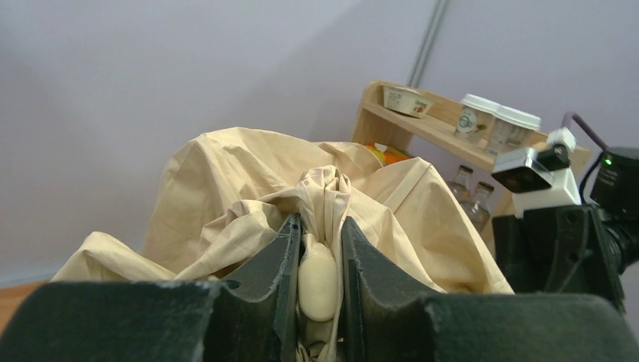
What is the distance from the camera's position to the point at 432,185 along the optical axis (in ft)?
0.62

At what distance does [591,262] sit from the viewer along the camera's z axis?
255 mm

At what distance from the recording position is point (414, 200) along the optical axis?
19.3cm

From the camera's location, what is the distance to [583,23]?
0.68 meters

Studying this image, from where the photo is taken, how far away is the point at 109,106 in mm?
565

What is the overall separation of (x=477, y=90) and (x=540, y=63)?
0.492ft

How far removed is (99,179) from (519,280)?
685 mm

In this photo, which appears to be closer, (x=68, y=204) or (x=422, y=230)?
(x=422, y=230)

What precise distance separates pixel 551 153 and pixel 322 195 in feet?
0.82

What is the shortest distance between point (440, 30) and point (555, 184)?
775mm

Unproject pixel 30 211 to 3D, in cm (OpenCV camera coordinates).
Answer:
(-51.6, 4.7, 56.3)

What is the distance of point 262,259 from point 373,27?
2.813ft

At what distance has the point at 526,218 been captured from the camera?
30.7cm

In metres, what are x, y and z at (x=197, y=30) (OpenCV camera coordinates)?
(-0.235, -0.282, 0.593)

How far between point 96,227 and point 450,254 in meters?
0.70

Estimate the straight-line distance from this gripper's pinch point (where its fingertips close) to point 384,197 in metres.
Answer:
0.06

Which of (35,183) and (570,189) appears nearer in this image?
(570,189)

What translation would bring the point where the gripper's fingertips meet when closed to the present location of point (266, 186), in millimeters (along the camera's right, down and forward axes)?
(-34, -16, 46)

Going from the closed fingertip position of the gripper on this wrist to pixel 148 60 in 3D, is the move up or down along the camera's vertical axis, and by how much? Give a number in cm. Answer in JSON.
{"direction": "up", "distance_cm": 23.6}

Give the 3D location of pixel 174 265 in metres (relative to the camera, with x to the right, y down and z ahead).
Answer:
(-0.089, 0.047, 0.191)

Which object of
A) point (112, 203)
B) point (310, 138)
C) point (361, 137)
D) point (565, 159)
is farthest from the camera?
point (310, 138)

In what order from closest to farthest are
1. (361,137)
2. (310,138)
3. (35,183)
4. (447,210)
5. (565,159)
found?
(447,210) → (565,159) → (35,183) → (361,137) → (310,138)

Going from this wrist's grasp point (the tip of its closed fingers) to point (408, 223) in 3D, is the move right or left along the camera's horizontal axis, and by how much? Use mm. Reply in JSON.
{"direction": "right", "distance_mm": 50}

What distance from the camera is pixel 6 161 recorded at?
1.687 ft

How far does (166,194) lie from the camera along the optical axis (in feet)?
0.63

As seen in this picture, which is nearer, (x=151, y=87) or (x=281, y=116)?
(x=151, y=87)

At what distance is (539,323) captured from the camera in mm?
32
